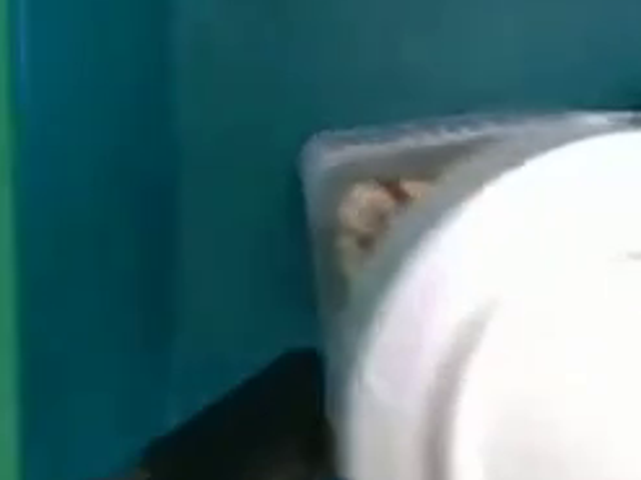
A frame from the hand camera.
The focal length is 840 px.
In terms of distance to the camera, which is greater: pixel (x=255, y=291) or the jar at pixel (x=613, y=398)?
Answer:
pixel (x=255, y=291)
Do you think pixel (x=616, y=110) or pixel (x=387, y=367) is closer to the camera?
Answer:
pixel (x=387, y=367)
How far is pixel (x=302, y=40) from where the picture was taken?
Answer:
about 158 millimeters
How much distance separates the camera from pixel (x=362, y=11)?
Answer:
about 157 millimeters
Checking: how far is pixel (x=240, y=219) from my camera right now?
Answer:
about 162 millimeters
